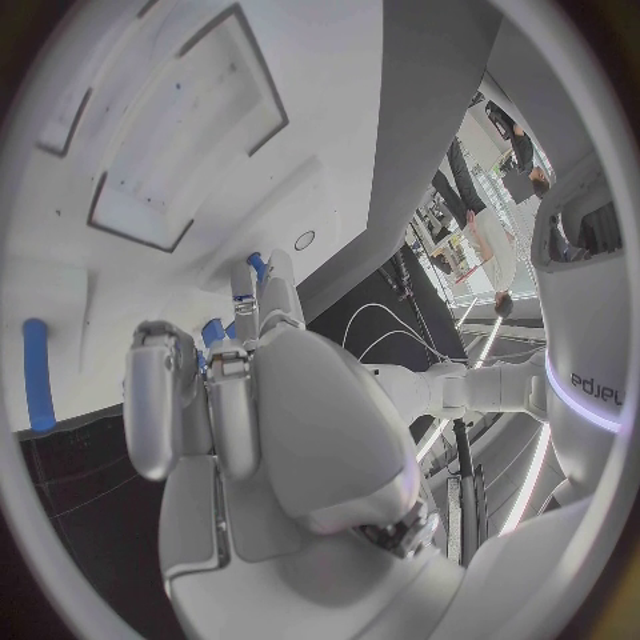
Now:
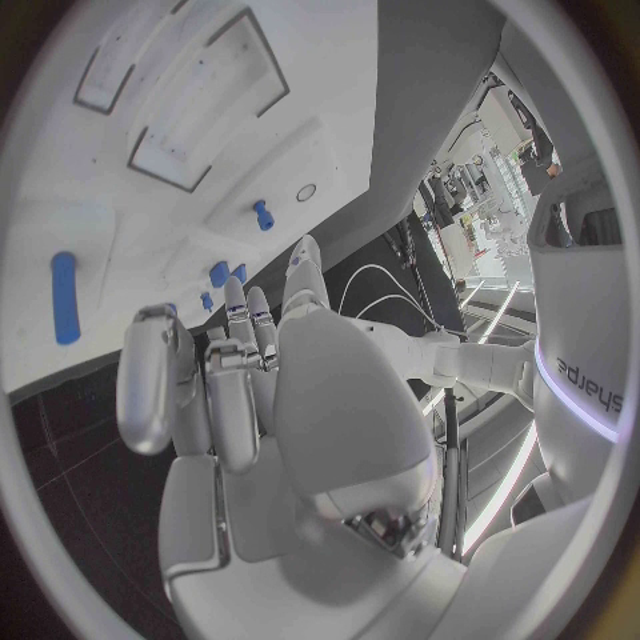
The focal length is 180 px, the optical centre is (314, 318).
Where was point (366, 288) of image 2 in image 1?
[365, 329]
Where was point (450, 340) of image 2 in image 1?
[456, 370]
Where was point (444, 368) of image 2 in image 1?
[453, 400]
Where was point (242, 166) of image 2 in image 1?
[232, 215]
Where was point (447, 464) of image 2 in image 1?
[463, 493]
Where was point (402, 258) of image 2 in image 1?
[398, 290]
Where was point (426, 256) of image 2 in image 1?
[420, 284]
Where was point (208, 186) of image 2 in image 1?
[194, 240]
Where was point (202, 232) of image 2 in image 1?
[190, 291]
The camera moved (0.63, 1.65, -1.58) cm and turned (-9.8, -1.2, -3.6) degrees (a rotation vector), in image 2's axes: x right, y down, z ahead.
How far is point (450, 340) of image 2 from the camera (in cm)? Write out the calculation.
Same point in image 1: (456, 370)
Lens distortion: too large to triangulate
Depth by eye: about 37.8 cm
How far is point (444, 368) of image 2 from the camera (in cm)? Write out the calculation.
Same point in image 1: (453, 400)
Lens distortion: too large to triangulate
Depth by eye: about 36.5 cm
